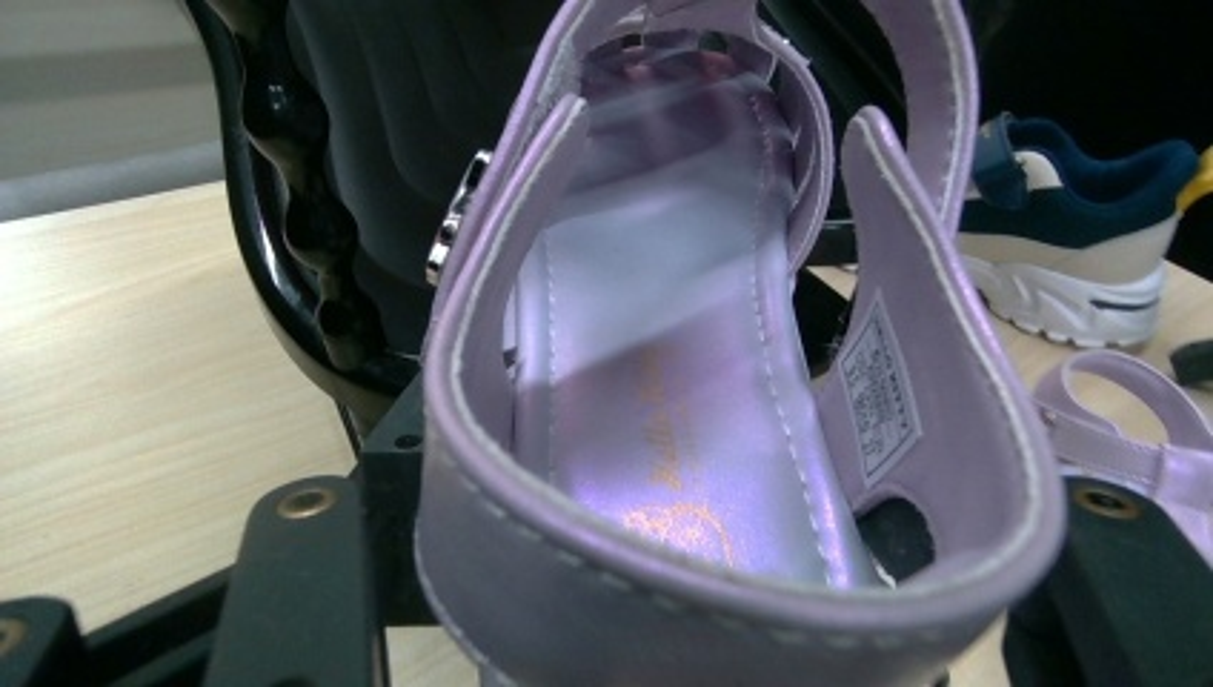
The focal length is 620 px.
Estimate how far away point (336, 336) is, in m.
0.165
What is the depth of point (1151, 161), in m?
0.316
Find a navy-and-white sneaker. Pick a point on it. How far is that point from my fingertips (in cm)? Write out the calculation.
Where the fingertips would meet: at (660, 385), depth ≈ 11.4 cm
Navy-and-white sneaker: at (1068, 224), depth ≈ 32.4 cm
Ahead = object depth - fingertip depth = 32.4 - 11.4 = 21.0 cm
Right of the fingertips ≈ 23.3 cm
Down from the fingertips ≈ -7.0 cm
Total distance = √(ahead² + right² + down²) = √(21.0² + 23.3² + (-7.0)²) = 32.1 cm
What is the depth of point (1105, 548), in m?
0.060
